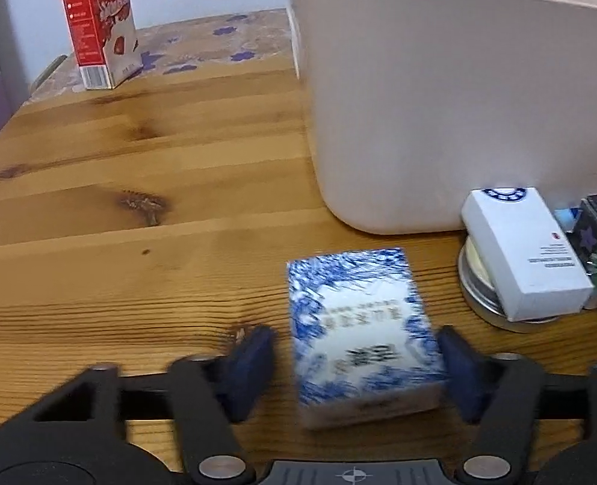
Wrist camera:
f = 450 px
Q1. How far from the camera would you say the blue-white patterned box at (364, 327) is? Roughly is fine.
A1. 138 mm

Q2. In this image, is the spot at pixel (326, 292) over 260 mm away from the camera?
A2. no

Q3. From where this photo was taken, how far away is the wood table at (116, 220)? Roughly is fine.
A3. 235 mm

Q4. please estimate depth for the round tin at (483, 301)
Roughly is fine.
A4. 160 mm

